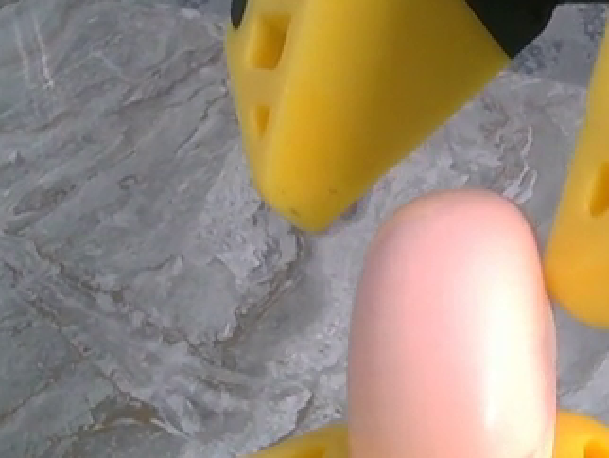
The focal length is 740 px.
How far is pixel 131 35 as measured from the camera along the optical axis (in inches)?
25.91

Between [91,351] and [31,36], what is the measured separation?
1.121 feet

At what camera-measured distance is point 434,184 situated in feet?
1.696

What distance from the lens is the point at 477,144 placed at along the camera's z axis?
550 mm

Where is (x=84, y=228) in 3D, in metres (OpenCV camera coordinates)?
(-0.133, -0.001, 0.487)

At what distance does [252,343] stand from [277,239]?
8.1 cm

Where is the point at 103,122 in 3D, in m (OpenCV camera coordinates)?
(-0.143, -0.078, 0.566)

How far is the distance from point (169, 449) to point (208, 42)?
1.251ft

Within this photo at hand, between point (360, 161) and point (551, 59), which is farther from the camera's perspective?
point (551, 59)

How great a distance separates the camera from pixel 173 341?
0.423 meters

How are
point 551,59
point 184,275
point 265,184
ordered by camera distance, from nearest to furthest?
point 265,184, point 184,275, point 551,59

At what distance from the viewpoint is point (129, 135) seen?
55.5cm

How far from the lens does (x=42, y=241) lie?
18.84 inches

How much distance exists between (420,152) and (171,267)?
198 millimetres

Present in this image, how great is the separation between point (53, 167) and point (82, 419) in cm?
20.2

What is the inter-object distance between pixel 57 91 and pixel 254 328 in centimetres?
27.9

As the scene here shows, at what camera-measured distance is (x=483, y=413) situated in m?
0.065

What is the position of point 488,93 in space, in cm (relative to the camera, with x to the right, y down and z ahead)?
(15.3, -11.3, 60.0)

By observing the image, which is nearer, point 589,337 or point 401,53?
point 401,53

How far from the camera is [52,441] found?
0.382 m

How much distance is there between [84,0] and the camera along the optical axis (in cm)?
69.9

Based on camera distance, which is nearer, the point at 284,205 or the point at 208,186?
the point at 284,205

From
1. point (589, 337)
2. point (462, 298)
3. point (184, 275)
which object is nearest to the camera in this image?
point (462, 298)
